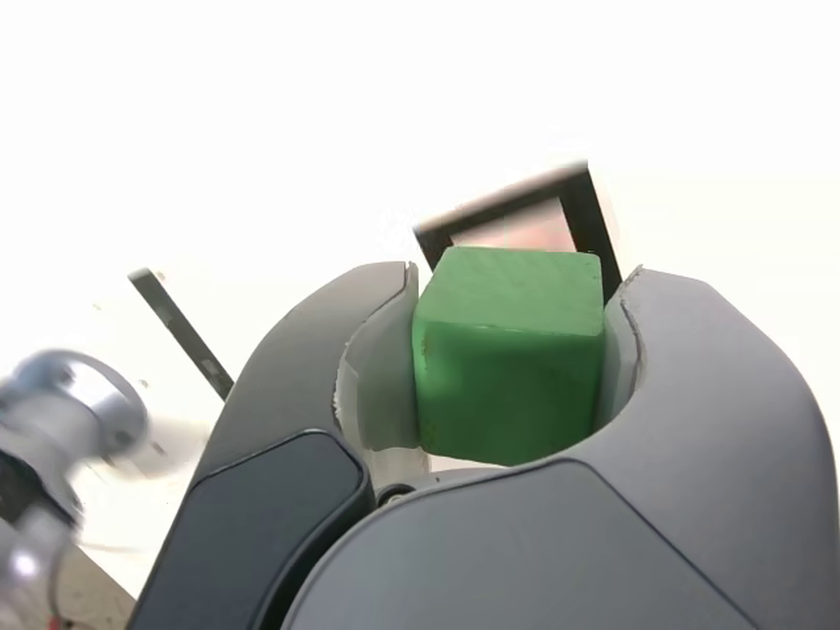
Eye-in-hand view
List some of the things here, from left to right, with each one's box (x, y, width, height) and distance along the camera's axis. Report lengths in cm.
- black strip: [129, 269, 105, 131], 33.4 cm
- black square frame: [415, 164, 207, 139], 26.0 cm
- black strip: [415, 226, 39, 44], 28.7 cm
- black strip: [445, 180, 119, 56], 26.8 cm
- black strip: [559, 169, 63, 135], 26.2 cm

